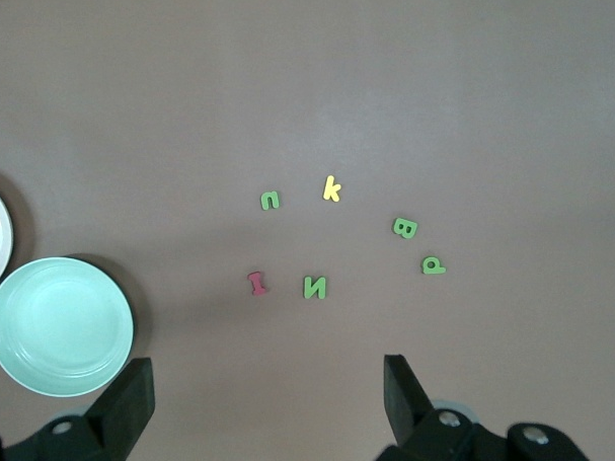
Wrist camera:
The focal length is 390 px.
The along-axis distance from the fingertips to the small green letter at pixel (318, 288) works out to 39.2 cm.
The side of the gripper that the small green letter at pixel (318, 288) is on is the right.
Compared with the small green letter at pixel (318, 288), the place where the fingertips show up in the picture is lower.
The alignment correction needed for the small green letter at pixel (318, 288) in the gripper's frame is 4.9 cm right and 8.5 cm down.
